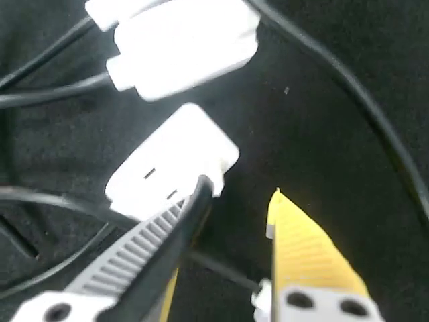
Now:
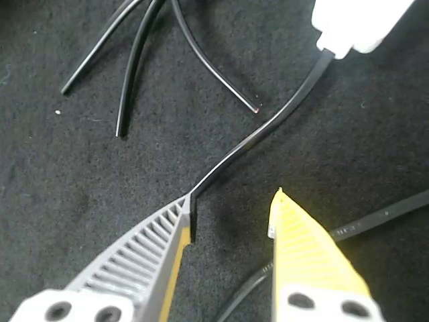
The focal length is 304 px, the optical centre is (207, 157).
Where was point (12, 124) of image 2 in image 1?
out of view
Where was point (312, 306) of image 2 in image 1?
on the gripper
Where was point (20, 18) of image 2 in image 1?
out of view
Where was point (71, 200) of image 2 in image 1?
out of view
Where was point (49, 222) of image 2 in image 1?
out of view
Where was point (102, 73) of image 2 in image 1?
out of view
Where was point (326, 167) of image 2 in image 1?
hidden
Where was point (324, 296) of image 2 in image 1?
on the gripper
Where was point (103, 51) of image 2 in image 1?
out of view
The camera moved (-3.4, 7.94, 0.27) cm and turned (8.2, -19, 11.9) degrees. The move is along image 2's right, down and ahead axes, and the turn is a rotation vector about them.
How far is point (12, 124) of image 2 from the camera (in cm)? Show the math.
In image 1: out of view, so can't triangulate
Depth by eye ≈ 15.6 cm
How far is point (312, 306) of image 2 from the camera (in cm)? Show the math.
In image 1: it moves with the camera, so can't triangulate
Depth by eye ≈ 7.5 cm
